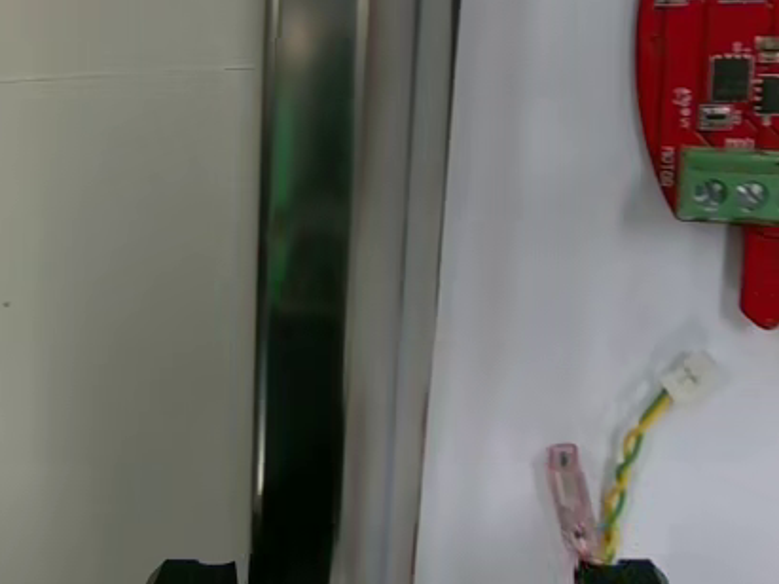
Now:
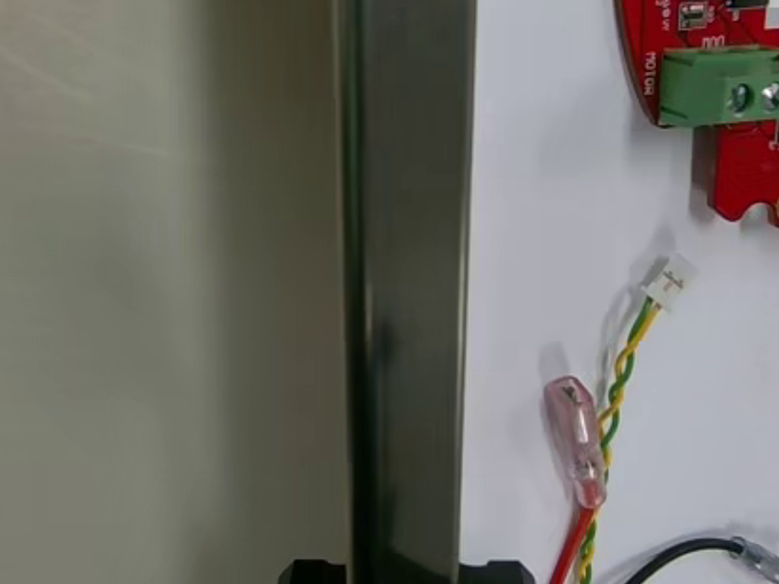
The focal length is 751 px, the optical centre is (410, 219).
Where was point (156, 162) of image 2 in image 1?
out of view
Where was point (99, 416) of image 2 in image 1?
out of view
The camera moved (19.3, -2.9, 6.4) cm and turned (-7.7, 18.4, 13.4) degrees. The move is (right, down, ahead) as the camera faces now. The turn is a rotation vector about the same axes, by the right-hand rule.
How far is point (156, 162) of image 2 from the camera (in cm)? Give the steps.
In image 1: out of view, so can't triangulate
Depth by eye: about 10.7 cm
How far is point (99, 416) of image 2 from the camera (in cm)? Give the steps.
In image 1: out of view, so can't triangulate
Depth by eye: about 11.5 cm
